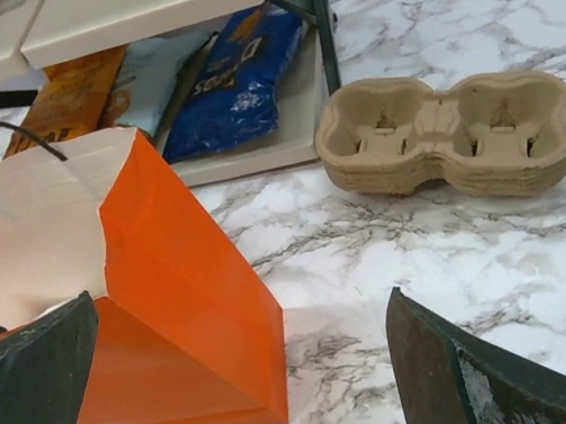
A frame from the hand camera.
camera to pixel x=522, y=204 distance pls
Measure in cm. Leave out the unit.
48.4
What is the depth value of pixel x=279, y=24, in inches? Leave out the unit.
23.1
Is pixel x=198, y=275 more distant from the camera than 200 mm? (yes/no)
Yes
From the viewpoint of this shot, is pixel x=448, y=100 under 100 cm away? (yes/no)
Yes
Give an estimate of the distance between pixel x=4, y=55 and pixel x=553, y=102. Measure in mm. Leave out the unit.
489
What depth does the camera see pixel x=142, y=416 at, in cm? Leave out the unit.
39.6
